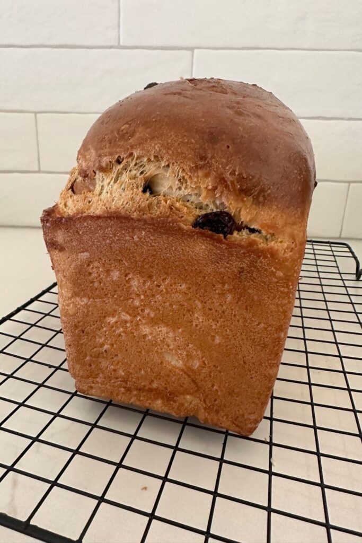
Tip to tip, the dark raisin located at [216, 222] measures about 18 mm.
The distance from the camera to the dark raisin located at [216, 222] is 268 mm.
